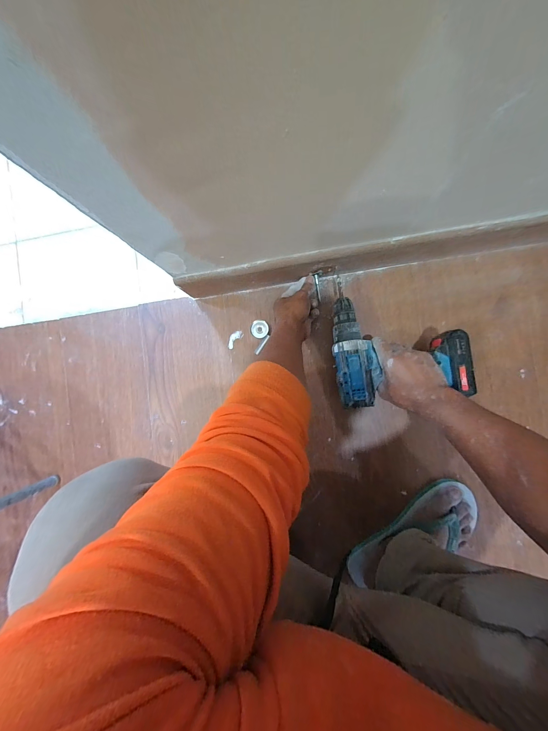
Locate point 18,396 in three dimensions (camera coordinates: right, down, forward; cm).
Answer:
(-60.0, 7.2, 64.2)

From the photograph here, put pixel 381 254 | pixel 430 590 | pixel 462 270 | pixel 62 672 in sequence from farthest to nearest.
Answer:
pixel 462 270 → pixel 381 254 → pixel 430 590 → pixel 62 672

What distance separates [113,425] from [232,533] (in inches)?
21.92

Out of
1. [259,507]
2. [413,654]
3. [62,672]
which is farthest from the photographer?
[413,654]

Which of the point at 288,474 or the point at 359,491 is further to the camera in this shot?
the point at 359,491

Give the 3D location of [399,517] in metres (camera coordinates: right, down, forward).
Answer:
(0.245, 0.297, 0.534)

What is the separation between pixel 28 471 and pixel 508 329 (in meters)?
1.084

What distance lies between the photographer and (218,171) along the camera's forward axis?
0.947 feet

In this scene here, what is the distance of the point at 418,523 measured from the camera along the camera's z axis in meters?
0.498

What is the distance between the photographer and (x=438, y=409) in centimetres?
36.8

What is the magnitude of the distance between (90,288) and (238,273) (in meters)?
0.557

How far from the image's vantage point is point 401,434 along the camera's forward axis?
1.803ft

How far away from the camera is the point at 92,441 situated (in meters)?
0.614

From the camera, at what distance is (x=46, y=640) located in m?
0.105

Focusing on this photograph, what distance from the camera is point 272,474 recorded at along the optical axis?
0.214 meters

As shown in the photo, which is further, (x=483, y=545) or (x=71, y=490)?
(x=483, y=545)

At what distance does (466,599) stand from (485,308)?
1.583ft

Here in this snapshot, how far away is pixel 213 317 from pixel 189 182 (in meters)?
0.320

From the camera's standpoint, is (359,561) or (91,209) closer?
(91,209)

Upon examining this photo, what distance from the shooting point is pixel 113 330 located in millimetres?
620

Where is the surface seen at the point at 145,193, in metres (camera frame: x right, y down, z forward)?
(-0.130, -0.174, 0.277)

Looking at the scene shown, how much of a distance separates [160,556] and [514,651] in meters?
0.322

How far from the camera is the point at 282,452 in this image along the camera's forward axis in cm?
24.1
